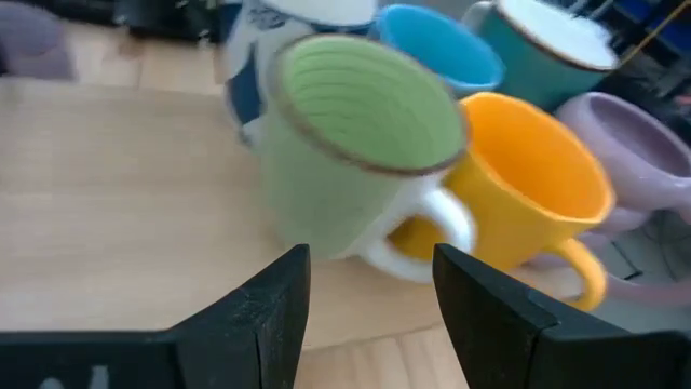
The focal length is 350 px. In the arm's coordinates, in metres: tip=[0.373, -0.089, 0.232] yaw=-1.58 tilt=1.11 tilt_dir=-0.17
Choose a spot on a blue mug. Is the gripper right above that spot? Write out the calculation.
Blue mug: pixel (414, 28)
Going straight down, the gripper lands at: (304, 354)
Gap right in the image ≈ 0.043 m
Gap up in the image ≈ 0.198 m
Image right, in the arm's axes = (cos(yaw), sin(yaw)) = (cos(-1.58), sin(-1.58)) = (-0.009, -1.000)
Image up, in the arm's axes = (-sin(yaw), cos(yaw)) = (1.000, -0.009)
Move = gap right · image right + gap up · image up = 0.043 · (-0.009, -1.000) + 0.198 · (1.000, -0.009) = (0.198, -0.045) m
Goal = tip + move = (0.373, -0.089) + (0.198, -0.045) = (0.571, -0.134) m
Distance to move = √(0.198² + (-0.045)²) = 0.203 m
Lined up (within 0.02 m)? 0.203 ≥ 0.02, so no
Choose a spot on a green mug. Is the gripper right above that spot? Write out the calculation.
Green mug: pixel (363, 142)
Going straight down, the gripper lands at: (304, 354)
Gap right in the image ≈ 0.005 m
Gap up in the image ≈ 0.075 m
Image right, in the arm's axes = (cos(yaw), sin(yaw)) = (cos(-1.58), sin(-1.58)) = (-0.009, -1.000)
Image up, in the arm's axes = (-sin(yaw), cos(yaw)) = (1.000, -0.009)
Move = gap right · image right + gap up · image up = 0.005 · (-0.009, -1.000) + 0.075 · (1.000, -0.009) = (0.075, -0.006) m
Goal = tip + move = (0.373, -0.089) + (0.075, -0.006) = (0.448, -0.095) m
Distance to move = √(0.075² + (-0.006)²) = 0.075 m
Lined up (within 0.02 m)? 0.075 ≥ 0.02, so no
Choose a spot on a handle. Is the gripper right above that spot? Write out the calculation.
Handle: pixel (572, 250)
Going straight down, the gripper lands at: (304, 354)
Gap right in the image ≈ 0.108 m
Gap up in the image ≈ 0.031 m
Image right, in the arm's axes = (cos(yaw), sin(yaw)) = (cos(-1.58), sin(-1.58)) = (-0.009, -1.000)
Image up, in the arm's axes = (-sin(yaw), cos(yaw)) = (1.000, -0.009)
Move = gap right · image right + gap up · image up = 0.108 · (-0.009, -1.000) + 0.031 · (1.000, -0.009) = (0.030, -0.108) m
Goal = tip + move = (0.373, -0.089) + (0.030, -0.108) = (0.403, -0.197) m
Distance to move = √(0.030² + (-0.108)²) = 0.112 m
Lined up (within 0.02 m)? 0.112 ≥ 0.02, so no
